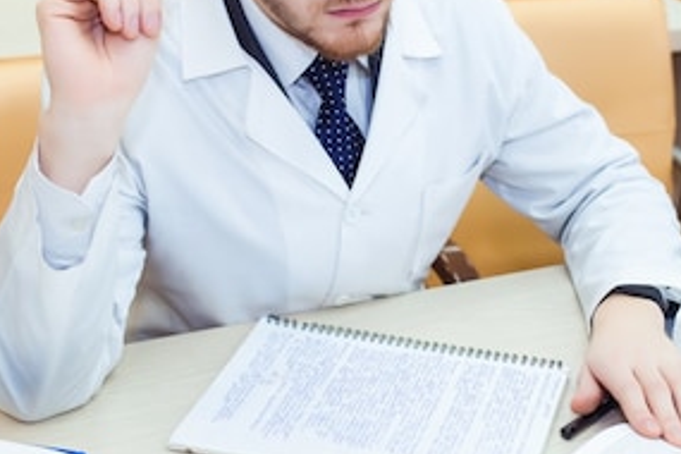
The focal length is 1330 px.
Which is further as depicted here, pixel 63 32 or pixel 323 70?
pixel 323 70

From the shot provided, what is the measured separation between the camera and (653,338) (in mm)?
1137

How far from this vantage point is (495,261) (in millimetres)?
1870

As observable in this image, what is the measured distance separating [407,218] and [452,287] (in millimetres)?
112

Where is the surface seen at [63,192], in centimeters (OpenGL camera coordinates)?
(-22, 3, -109)

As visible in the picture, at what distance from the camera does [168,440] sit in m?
1.07

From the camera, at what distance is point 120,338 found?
47.1 inches

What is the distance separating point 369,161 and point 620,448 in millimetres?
452

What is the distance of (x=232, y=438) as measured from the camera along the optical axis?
1.06 m

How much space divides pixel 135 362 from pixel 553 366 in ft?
1.22

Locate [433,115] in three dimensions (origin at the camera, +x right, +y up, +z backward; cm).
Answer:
(10, 12, -142)

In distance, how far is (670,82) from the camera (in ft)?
5.88

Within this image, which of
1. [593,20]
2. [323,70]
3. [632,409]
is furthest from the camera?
[593,20]

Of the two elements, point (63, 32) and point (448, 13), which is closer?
point (63, 32)

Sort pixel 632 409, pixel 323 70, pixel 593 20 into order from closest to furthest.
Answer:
pixel 632 409, pixel 323 70, pixel 593 20

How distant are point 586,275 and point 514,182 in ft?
0.86

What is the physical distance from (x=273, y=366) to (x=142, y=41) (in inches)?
11.8

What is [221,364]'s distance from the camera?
3.89 ft

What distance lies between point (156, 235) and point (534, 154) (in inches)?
17.4

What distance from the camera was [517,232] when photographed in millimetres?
1864

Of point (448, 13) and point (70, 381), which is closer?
point (70, 381)

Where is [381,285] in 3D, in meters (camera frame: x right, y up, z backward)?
(0.04, -0.06, -1.43)

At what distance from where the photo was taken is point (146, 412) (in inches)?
44.0
